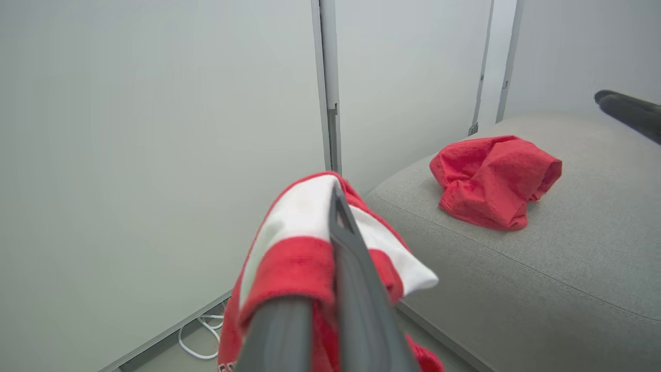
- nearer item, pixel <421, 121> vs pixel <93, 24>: pixel <93, 24>
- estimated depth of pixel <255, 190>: 660 millimetres
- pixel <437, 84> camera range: 1105 millimetres
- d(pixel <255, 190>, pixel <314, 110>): 276 millimetres
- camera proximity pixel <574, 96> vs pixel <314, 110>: pixel <314, 110>
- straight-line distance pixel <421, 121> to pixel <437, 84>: 180 millimetres
